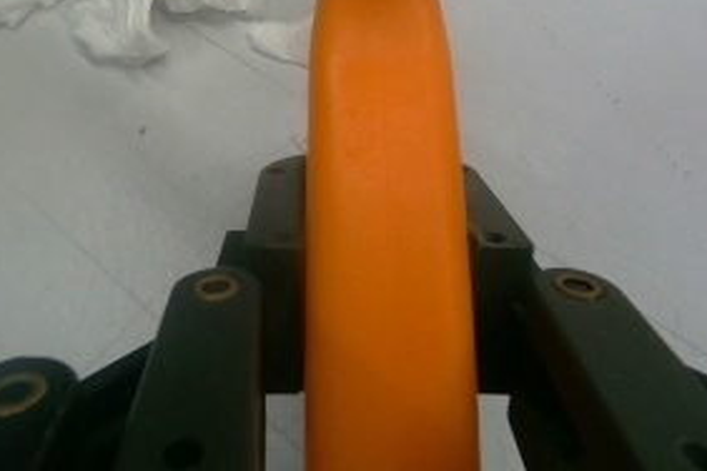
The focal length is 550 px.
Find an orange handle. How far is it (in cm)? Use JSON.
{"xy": [392, 407], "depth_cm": 6.8}
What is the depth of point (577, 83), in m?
0.207
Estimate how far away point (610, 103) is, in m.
0.202
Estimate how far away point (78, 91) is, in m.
0.213
